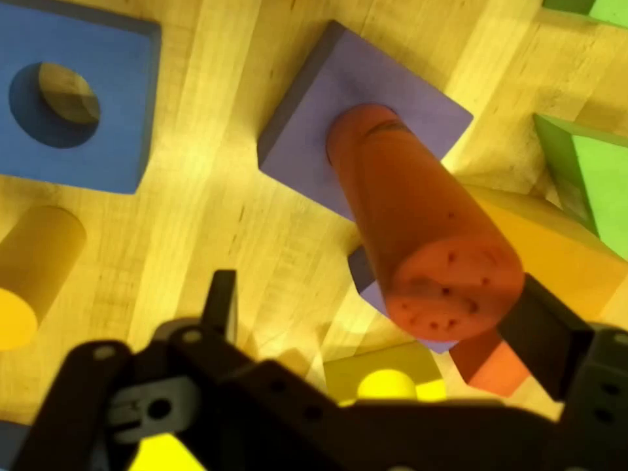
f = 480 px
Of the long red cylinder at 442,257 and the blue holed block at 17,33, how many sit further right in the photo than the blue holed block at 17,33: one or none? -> one
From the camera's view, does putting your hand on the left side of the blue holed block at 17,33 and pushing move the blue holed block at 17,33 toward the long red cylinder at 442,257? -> yes
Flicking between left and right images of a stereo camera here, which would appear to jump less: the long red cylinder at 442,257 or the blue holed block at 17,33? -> the blue holed block
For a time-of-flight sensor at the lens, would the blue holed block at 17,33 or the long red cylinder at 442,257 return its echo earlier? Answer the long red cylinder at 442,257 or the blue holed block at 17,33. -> the long red cylinder
